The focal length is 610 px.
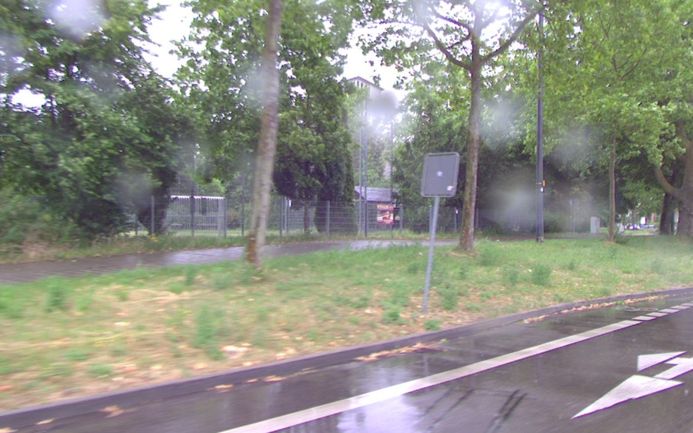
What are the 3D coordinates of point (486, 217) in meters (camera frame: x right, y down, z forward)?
(8.13, 0.07, 36.43)

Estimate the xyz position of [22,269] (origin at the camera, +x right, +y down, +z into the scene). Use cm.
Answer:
(-647, 101, 1179)

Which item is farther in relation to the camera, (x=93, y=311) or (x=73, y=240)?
(x=73, y=240)

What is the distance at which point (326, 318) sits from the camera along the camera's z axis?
8.50 m

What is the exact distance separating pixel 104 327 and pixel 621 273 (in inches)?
498

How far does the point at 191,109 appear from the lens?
826 inches

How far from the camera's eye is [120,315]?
7.42 metres

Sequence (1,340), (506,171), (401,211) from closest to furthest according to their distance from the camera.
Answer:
(1,340) < (401,211) < (506,171)

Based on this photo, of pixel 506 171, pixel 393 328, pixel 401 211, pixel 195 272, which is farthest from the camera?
pixel 506 171

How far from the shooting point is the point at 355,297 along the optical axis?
9.69m

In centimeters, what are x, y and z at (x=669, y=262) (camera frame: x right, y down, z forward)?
(991, 138, 1956)

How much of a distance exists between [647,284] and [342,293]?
8.31 metres

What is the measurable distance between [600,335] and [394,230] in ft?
60.4

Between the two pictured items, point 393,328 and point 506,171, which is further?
point 506,171

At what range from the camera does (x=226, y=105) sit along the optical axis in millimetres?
21114

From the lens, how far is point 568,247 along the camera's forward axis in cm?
2191

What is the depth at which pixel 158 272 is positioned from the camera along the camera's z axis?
414 inches

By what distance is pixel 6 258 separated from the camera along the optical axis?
13319mm

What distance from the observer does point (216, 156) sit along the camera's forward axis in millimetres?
25745

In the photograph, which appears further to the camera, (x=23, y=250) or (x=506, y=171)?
(x=506, y=171)

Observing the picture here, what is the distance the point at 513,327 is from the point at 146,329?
18.6 feet

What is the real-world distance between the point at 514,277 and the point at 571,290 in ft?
3.76

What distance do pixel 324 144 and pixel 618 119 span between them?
1402cm
